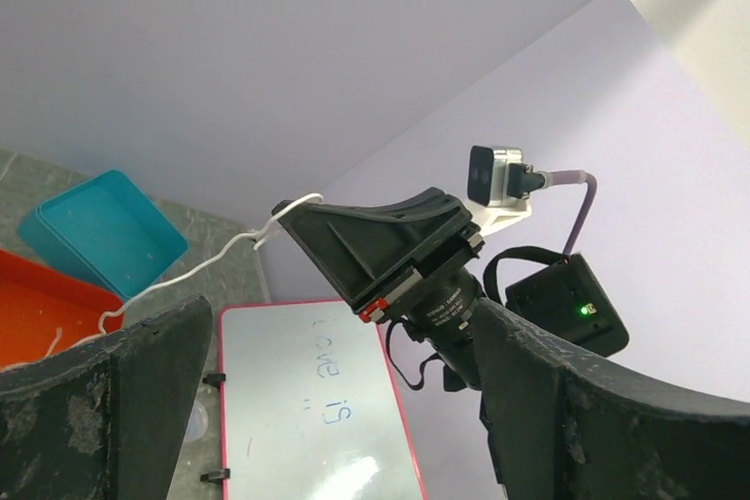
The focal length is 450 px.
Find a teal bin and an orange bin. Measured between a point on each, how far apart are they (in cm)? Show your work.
Teal bin: at (103, 236), depth ≈ 73.1 cm
Orange bin: at (10, 299), depth ≈ 57.2 cm
Offset in the image plane ≈ 9.1 cm
Depth offset = 73.1 - 57.2 = 15.9 cm
Distance = √(offset in the image plane² + depth offset²) = √(9.1² + 15.9²) = 18.3 cm
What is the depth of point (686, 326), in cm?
62.5
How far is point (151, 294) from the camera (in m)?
0.756
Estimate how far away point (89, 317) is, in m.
0.644
